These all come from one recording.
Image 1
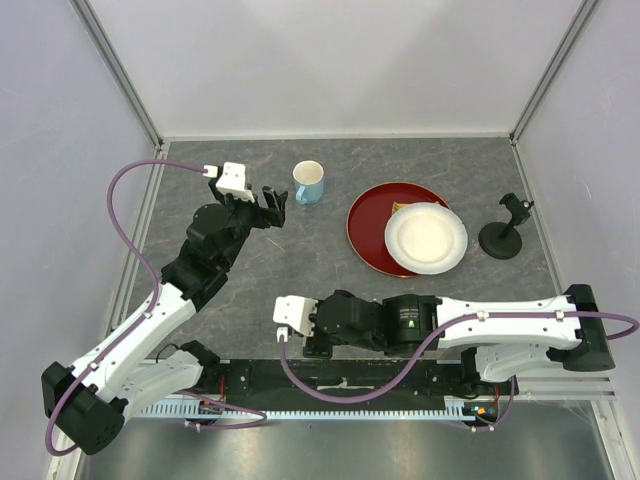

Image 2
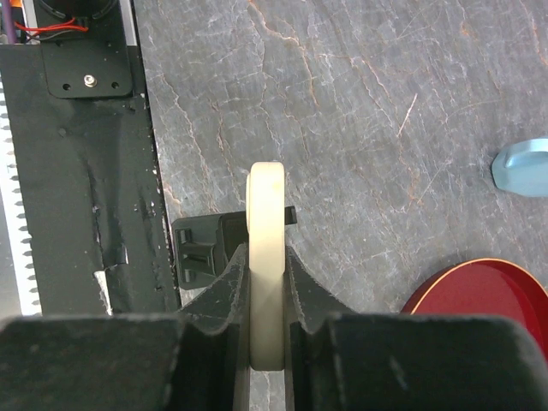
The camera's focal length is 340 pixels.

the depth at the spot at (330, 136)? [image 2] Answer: 39.2 centimetres
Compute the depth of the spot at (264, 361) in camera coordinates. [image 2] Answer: 10.5 centimetres
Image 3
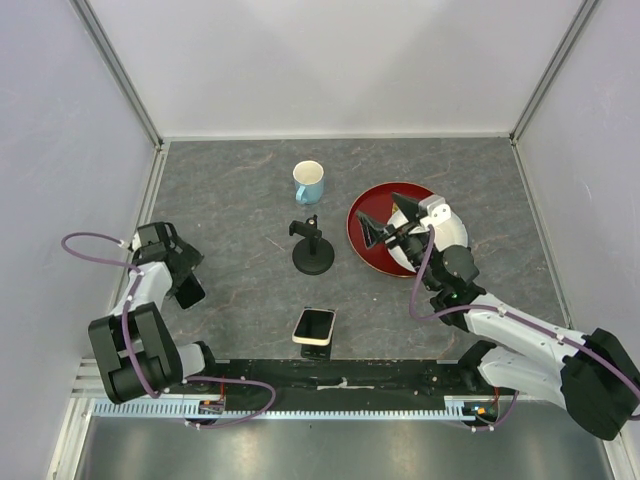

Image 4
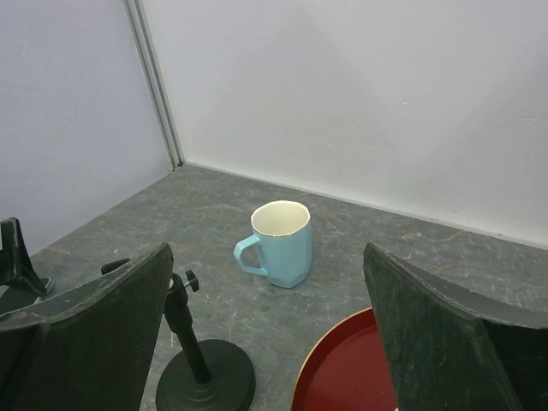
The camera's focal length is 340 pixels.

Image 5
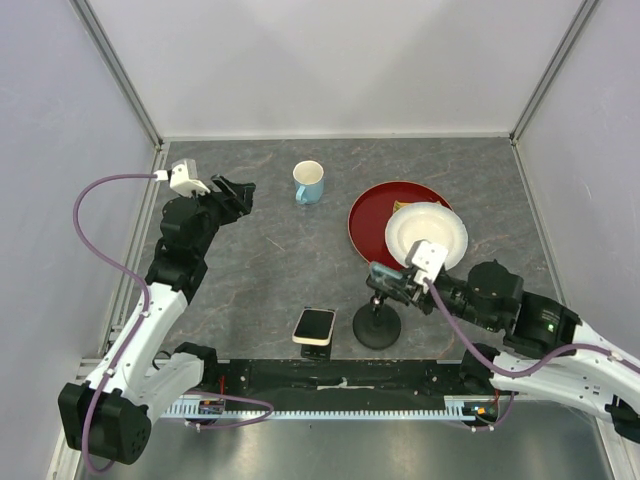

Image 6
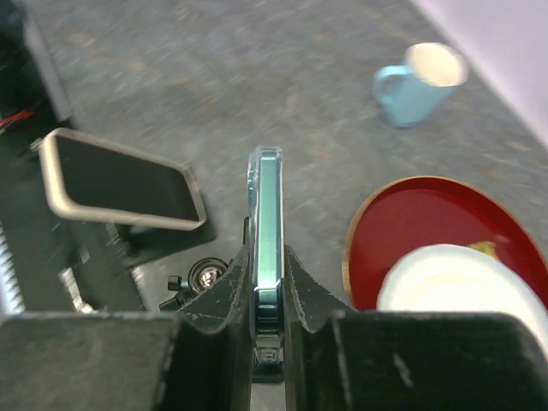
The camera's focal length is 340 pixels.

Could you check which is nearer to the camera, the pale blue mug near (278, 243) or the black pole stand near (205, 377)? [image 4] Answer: The black pole stand
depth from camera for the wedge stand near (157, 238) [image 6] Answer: 41.1 centimetres
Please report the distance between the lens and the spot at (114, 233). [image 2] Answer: 31.1 centimetres
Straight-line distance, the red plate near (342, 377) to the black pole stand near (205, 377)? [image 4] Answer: 15.3 centimetres
